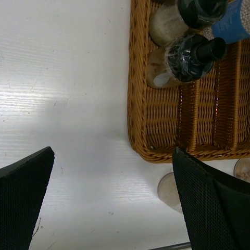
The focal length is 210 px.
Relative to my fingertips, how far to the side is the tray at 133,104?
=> Right 2.6 centimetres.
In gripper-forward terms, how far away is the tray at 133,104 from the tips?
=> 15.2 centimetres.
